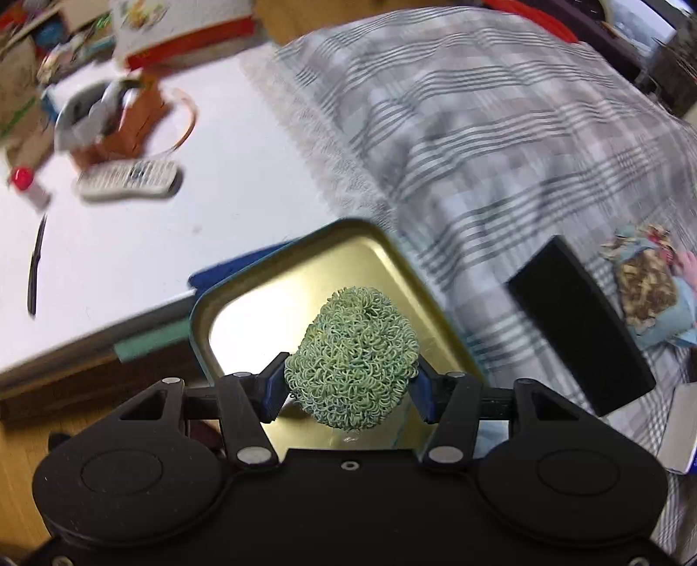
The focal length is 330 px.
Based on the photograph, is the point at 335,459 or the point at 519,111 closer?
the point at 335,459

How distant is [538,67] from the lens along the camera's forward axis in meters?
0.348

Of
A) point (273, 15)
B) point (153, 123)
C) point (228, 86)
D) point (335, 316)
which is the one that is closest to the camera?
point (335, 316)

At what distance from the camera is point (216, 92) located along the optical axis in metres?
0.420

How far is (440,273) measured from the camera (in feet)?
0.985

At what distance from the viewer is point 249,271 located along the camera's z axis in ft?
0.913

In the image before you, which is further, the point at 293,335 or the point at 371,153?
the point at 371,153

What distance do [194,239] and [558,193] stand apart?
0.401 m

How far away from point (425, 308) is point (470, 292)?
4.9 cm

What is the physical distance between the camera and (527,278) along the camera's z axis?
9.34 inches

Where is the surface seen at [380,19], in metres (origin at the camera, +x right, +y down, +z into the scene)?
(0.045, -0.420, 0.388)

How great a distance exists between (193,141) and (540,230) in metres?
0.439

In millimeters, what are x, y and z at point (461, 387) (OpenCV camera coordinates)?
(34, 31, 92)

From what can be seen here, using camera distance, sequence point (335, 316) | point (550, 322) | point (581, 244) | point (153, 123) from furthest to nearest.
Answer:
point (153, 123)
point (581, 244)
point (550, 322)
point (335, 316)

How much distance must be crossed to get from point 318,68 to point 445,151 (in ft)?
0.826

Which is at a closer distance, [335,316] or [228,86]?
[335,316]

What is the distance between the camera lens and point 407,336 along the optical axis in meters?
0.122

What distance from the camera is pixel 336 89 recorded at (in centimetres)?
37.4

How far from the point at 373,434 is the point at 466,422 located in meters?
0.212

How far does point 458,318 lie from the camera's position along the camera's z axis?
0.924 feet

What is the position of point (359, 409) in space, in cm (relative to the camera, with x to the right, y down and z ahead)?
(0.3, 4.5, 11.2)

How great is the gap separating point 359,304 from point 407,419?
0.601ft

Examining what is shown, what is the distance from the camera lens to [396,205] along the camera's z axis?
31.5cm
